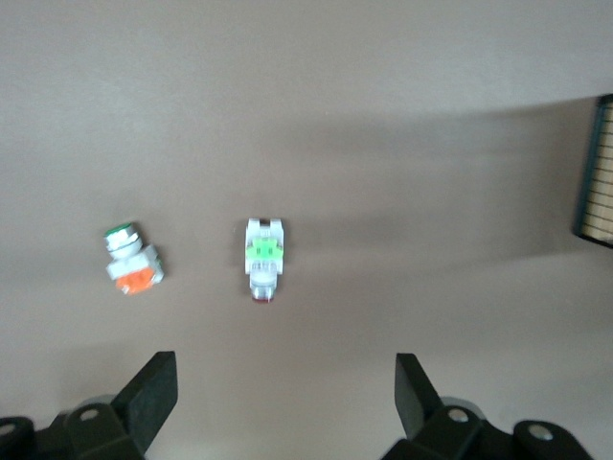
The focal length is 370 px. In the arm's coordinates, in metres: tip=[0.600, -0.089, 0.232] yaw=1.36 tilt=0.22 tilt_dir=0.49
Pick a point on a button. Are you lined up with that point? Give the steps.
Button: at (264, 254)
Going straight down, the gripper lands at: (268, 245)
Error right in the picture ~ -0.004 m
Error up in the picture ~ -0.009 m
Picture right, in the arm's axes = (cos(yaw), sin(yaw)) = (cos(1.36), sin(1.36)) = (0.209, 0.978)
Picture up, in the arm's axes = (-sin(yaw), cos(yaw)) = (-0.978, 0.209)
Move = error right * picture right + error up * picture up = -0.004 * (0.209, 0.978) + (-0.009) * (-0.978, 0.209) = (0.008, -0.006) m
New position = tip + move = (0.600, -0.089) + (0.008, -0.006) = (0.608, -0.095) m
Length of the move = sqrt(0.008**2 + (-0.006)**2) = 0.010 m
Lined up (within 0.02 m)? 0.010 < 0.02, so yes
